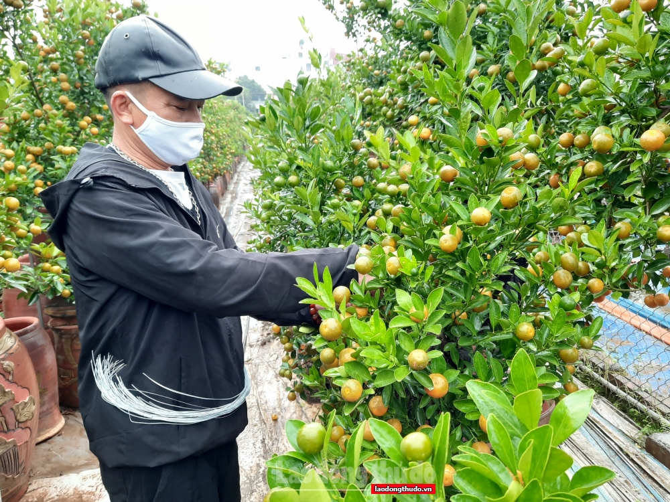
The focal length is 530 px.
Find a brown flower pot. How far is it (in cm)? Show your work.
Pixel: (65, 348)
Endpoints: (59, 297), (72, 407)
Size in pixels = √((72 − 59)² + (407 − 297)²) = 111 px
True size ≈ 42.2 cm
Depth = focal length × true size ÷ size in pixels = 530 × 42.2 ÷ 111 = 201.5 cm
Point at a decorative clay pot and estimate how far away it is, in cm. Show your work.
Pixel: (42, 372)
Endpoints: (27, 317), (55, 434)
Size in pixels = √((55 − 27)² + (434 − 317)²) = 120 px
True size ≈ 41.2 cm
Depth = focal length × true size ÷ size in pixels = 530 × 41.2 ÷ 120 = 182.0 cm
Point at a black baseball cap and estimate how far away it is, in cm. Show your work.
Pixel: (157, 61)
Endpoints: (103, 43), (241, 89)
Size in pixels = √((241 − 103)² + (89 − 43)²) = 145 px
True size ≈ 27.6 cm
Depth = focal length × true size ÷ size in pixels = 530 × 27.6 ÷ 145 = 100.9 cm
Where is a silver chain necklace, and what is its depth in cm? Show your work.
Pixel: (161, 180)
Endpoints: (109, 143), (199, 211)
Size in pixels = √((199 − 109)² + (211 − 143)²) = 113 px
True size ≈ 22.9 cm
Depth = focal length × true size ÷ size in pixels = 530 × 22.9 ÷ 113 = 107.4 cm
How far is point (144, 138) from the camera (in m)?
1.062
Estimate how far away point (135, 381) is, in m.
0.973
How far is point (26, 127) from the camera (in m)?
2.001
